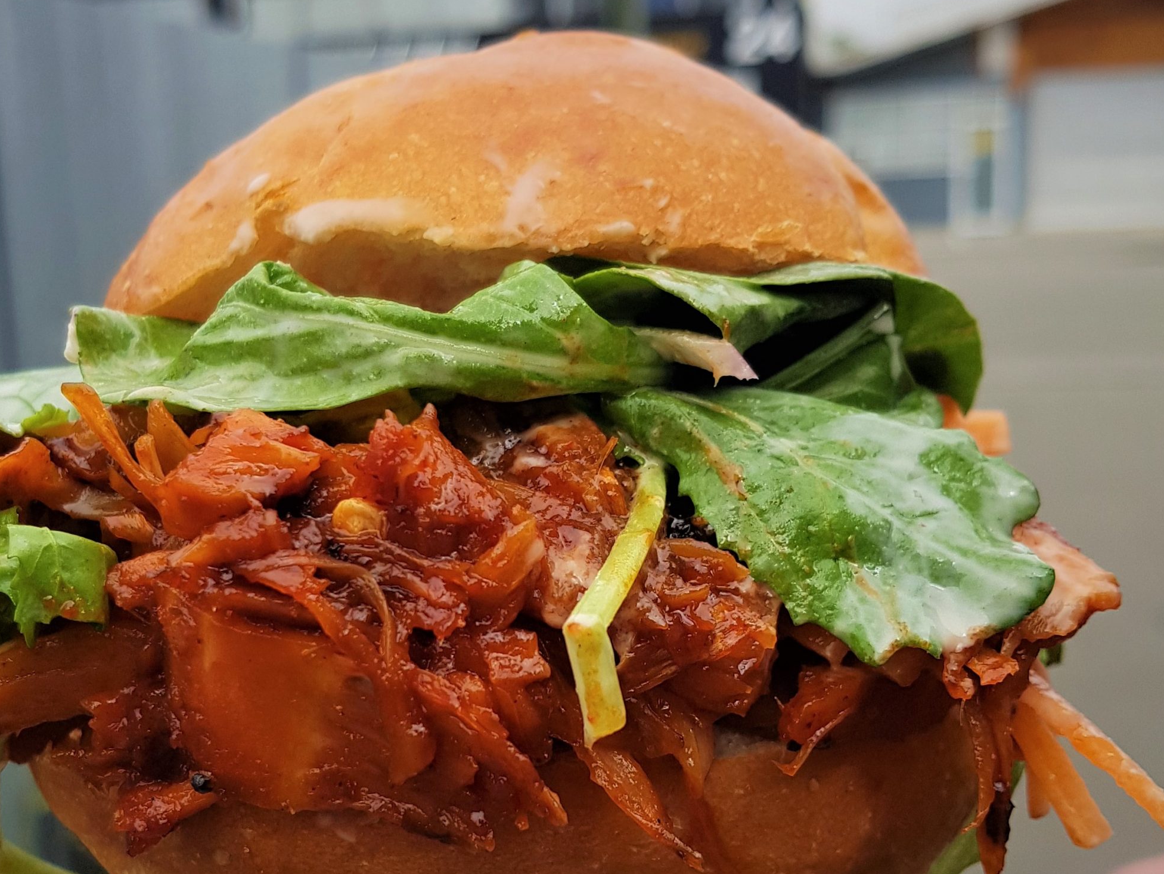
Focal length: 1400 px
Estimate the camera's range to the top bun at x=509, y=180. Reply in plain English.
That's 17.9cm.
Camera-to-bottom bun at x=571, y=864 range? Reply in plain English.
The camera is 16.1cm from the bottom bun at x=571, y=864.
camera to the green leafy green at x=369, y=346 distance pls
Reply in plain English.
Roughly 17.1cm.
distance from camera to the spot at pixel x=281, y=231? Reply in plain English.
I'd estimate 18.7cm.
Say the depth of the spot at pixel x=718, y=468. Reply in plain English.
That's 16.4cm.
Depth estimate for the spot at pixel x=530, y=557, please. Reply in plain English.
About 15.3cm.
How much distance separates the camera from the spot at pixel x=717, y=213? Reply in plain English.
Estimated at 18.1cm.
